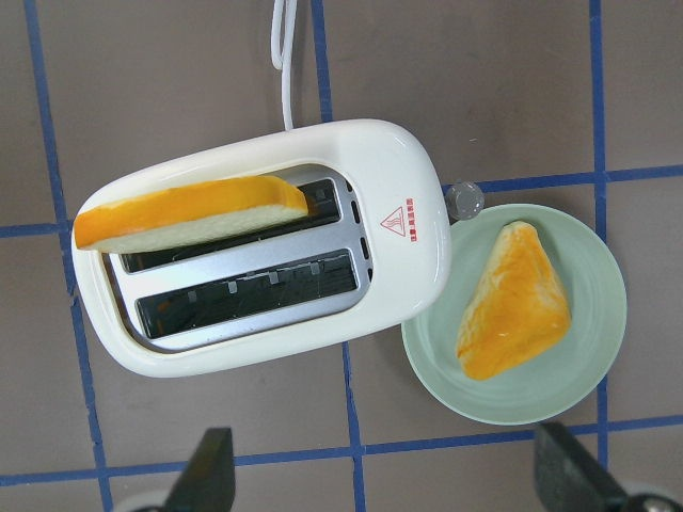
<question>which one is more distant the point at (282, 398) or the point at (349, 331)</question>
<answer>The point at (282, 398).</answer>
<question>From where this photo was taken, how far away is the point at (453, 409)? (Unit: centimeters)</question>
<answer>Approximately 45.0 centimeters.</answer>
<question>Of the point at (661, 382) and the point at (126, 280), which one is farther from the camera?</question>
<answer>The point at (661, 382).</answer>
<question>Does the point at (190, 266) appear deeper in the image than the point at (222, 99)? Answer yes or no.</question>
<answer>No.</answer>
